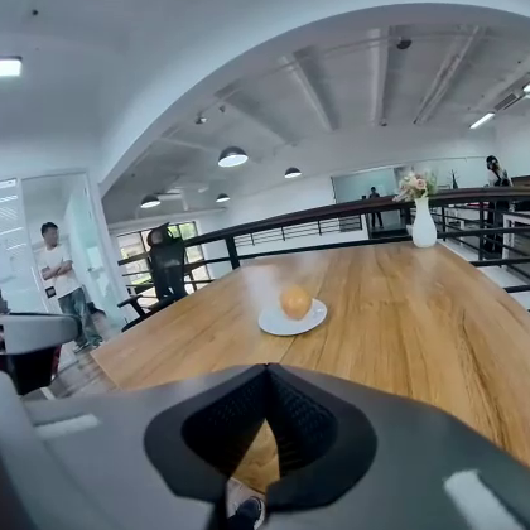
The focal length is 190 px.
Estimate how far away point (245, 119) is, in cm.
375.7
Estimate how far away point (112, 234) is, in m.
4.64
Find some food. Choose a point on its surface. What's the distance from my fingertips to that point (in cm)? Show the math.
Where the fingertips would meet: at (255, 360), depth ~ 10.7 cm
Food: at (295, 302), depth ~ 37.8 cm
Forward = object depth - fingertip depth = 37.8 - 10.7 = 27.1 cm
Right of the fingertips ~ 6.4 cm
Down from the fingertips ~ 1.0 cm
Total distance = sqrt(forward**2 + right**2 + down**2) = sqrt(27.1**2 + 6.4**2 + 1.0**2) = 27.9 cm
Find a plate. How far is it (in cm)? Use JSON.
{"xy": [274, 324], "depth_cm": 39.8}
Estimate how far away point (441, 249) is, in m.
0.59
